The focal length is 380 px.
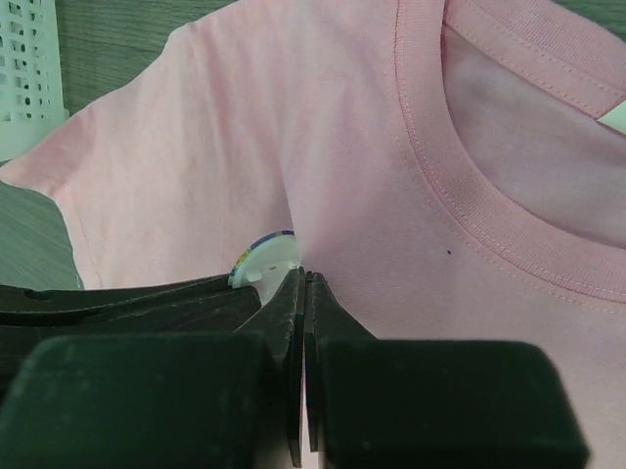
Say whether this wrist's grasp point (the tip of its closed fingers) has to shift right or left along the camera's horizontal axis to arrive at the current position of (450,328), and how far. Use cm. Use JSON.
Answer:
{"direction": "right", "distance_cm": 5.9}

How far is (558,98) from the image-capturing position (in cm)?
13.0

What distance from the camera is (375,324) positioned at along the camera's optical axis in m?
0.173

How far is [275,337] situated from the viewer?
0.270ft

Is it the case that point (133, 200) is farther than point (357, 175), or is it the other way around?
point (133, 200)

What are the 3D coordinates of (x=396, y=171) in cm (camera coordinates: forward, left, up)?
(15.4, -3.3, 2.5)

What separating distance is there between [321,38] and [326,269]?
100 mm

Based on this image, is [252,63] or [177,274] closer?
[252,63]

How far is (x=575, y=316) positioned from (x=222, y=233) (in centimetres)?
16.8

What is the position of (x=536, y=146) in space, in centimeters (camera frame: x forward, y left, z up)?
(13.5, -7.9, 3.1)

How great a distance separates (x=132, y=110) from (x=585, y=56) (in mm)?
230

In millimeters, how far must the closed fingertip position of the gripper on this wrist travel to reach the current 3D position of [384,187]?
50

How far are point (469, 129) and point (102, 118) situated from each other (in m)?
0.225

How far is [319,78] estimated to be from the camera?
6.54 inches

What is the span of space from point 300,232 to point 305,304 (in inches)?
2.72

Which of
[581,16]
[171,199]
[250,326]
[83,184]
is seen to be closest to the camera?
[250,326]

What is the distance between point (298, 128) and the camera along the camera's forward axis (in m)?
0.175

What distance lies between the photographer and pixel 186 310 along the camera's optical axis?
0.463 feet

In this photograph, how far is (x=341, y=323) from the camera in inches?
3.60

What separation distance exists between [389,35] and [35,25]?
0.745ft

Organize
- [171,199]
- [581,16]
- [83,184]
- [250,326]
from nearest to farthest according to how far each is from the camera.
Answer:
1. [250,326]
2. [581,16]
3. [171,199]
4. [83,184]

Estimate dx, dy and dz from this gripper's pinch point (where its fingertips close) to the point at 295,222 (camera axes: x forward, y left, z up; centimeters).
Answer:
(2.6, 0.6, 2.3)

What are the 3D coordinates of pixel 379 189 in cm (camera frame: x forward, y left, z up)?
(15.9, -2.7, 1.9)

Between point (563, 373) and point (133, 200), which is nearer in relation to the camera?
point (563, 373)

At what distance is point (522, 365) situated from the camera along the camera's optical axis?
34mm

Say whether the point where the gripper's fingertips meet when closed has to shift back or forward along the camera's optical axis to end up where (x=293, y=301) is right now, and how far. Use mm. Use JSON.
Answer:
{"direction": "back", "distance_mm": 42}

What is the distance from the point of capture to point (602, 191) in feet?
0.420
